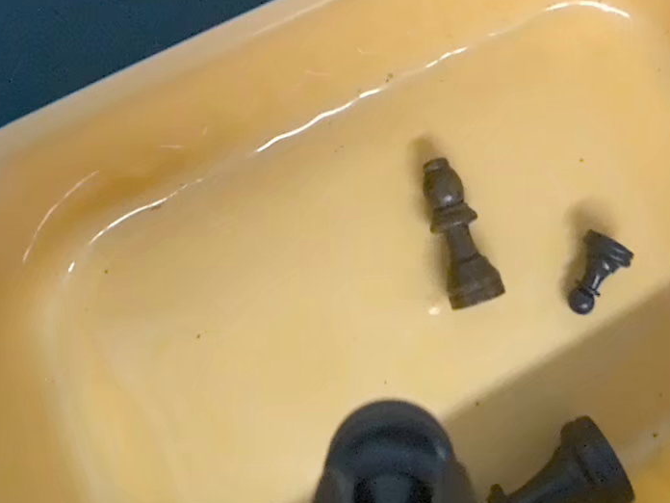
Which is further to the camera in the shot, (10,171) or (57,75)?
(57,75)

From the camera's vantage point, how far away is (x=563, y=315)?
7.96 inches

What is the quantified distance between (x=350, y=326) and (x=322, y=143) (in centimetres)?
5.3

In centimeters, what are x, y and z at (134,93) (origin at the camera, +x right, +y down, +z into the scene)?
(-4.2, -3.2, 13.9)

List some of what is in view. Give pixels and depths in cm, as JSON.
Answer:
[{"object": "small pawn", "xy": [596, 271], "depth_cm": 19.4}]

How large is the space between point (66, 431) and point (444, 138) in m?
0.135

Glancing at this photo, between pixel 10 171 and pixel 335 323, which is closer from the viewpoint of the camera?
pixel 10 171

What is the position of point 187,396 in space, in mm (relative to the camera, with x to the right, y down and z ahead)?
(-42, 38, 201)

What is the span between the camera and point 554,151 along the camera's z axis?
0.202 metres

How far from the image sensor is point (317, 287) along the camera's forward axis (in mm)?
201

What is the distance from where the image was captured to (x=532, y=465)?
20.2 cm

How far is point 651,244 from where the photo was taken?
0.664 ft

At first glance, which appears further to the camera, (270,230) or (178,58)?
(270,230)

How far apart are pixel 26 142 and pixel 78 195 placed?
0.128 feet

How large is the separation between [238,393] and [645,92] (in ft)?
0.514

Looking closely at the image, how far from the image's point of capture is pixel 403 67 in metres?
0.199

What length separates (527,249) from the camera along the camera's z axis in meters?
0.202

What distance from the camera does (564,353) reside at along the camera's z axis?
0.202 metres
